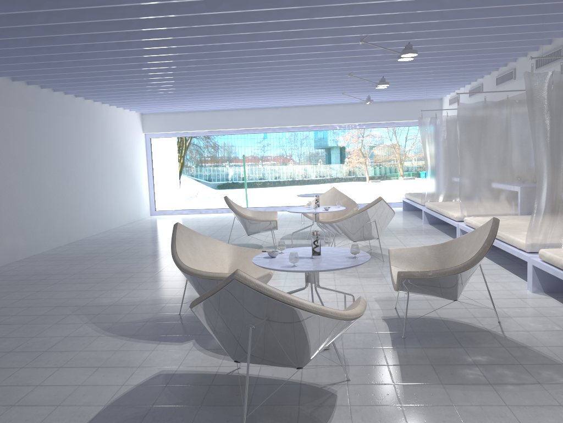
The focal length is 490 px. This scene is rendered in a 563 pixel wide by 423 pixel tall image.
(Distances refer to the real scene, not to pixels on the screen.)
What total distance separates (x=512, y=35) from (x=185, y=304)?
4623mm

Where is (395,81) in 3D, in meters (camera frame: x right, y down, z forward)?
(1.96, -2.22, 8.37)

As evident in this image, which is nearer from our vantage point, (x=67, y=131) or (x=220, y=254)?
(x=220, y=254)

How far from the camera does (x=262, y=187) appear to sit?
13.4 metres

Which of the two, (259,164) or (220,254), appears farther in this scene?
(259,164)

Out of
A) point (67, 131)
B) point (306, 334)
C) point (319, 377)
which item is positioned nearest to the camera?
point (306, 334)

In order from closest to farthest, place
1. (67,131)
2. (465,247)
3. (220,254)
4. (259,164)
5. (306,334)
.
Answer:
(306,334) → (465,247) → (220,254) → (67,131) → (259,164)

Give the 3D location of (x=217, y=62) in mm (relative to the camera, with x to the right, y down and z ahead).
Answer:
(-808, -1876, 6150)

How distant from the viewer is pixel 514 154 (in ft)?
20.5

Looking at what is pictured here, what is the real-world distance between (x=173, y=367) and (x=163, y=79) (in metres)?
5.32

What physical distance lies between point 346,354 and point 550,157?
8.18 feet

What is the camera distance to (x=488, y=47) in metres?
5.88

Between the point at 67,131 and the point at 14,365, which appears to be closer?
the point at 14,365

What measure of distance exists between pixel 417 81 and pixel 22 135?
6.27m

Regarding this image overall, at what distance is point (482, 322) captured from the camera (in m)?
3.50

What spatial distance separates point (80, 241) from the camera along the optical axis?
824 centimetres

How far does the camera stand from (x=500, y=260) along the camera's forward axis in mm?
5489

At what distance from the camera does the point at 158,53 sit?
5499 millimetres

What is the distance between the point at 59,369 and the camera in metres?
2.98

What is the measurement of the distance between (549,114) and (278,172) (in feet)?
31.3

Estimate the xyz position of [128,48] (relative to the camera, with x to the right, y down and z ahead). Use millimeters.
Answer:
(-1625, -1724, 5174)

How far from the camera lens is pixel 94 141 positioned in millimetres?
9138

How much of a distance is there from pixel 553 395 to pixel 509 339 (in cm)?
76
